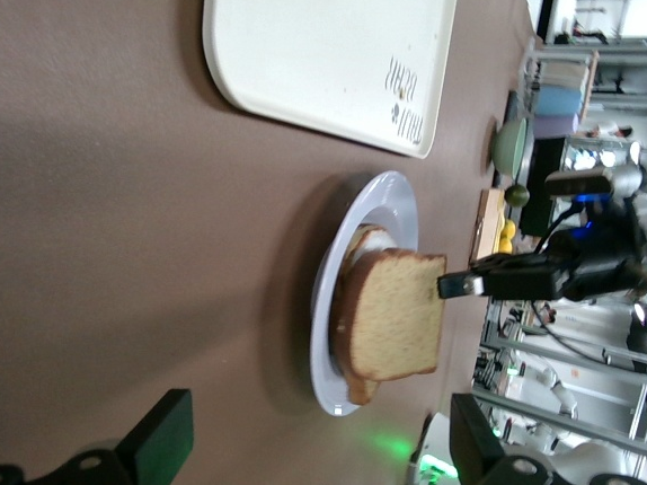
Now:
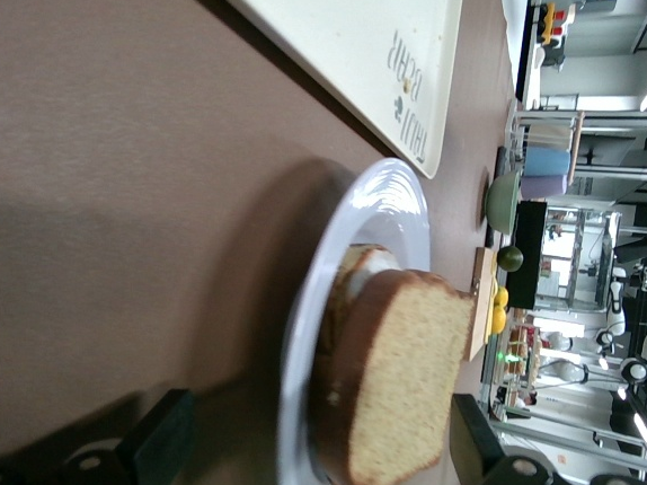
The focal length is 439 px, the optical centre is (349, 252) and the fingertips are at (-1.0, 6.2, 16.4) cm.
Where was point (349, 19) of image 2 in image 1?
[353, 74]
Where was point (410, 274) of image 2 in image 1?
[383, 254]
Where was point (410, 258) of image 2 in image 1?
[402, 230]
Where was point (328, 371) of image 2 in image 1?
[338, 311]
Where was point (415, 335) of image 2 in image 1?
[392, 289]
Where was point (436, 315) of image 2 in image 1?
[409, 274]
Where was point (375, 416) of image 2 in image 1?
[368, 338]
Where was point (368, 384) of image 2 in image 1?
[359, 319]
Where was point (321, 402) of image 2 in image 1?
[334, 330]
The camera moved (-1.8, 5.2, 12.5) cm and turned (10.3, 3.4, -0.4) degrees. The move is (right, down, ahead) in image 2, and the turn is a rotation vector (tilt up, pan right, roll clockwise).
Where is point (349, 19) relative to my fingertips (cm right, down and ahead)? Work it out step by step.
Same point in image 1: (353, 74)
Lens distortion: small
With the camera's turn undone = (353, 74) rotated by (-10.3, -3.4, 0.4) degrees = (328, 160)
Disparity in y = 160 - 19 = 141 px
Pixels from centre = 160 - 252 = -92 px
Depth = (focal length · move down - pixels from centre · move ahead) / disparity = (439 · 5.2 - (-92) · 12.5) / 141 = (2282.8 - (-1150)) / 141 = 3432.8 / 141 = 24.3 cm
Right of the camera = (x - centre x) · depth / focal length = (349 - 349) · 24.3 / 439 = 0.0 cm
Down from the camera = (y - centre y) · depth / focal length = (19 - 252) · 24.3 / 439 = -12.9 cm
From the fingertips = (right, down, depth) - fingertips = (0.0, -12.9, 24.3) - (-1.0, 6.2, 16.4) = (1.0, -19.1, 7.9) cm
Between the fingers? no
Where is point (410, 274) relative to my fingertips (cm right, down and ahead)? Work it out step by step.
Same point in image 1: (383, 254)
Lens distortion: small
With the camera's turn undone = (383, 254) rotated by (-10.3, -3.4, 0.4) degrees = (357, 334)
Disparity in y = 334 - 274 = 60 px
Pixels from centre = 334 - 252 = 82 px
Depth = (focal length · move down - pixels from centre · move ahead) / disparity = (439 · 5.2 - 82 · 12.5) / 60 = (2282.8 - 1025) / 60 = 1257.8 / 60 = 21.0 cm
Right of the camera = (x - centre x) · depth / focal length = (410 - 349) · 21.0 / 439 = 2.9 cm
Down from the camera = (y - centre y) · depth / focal length = (274 - 252) · 21.0 / 439 = 1.1 cm
From the fingertips = (right, down, depth) - fingertips = (2.9, 1.1, 21.0) - (-1.0, 6.2, 16.4) = (3.9, -5.1, 4.6) cm
Between the fingers? no
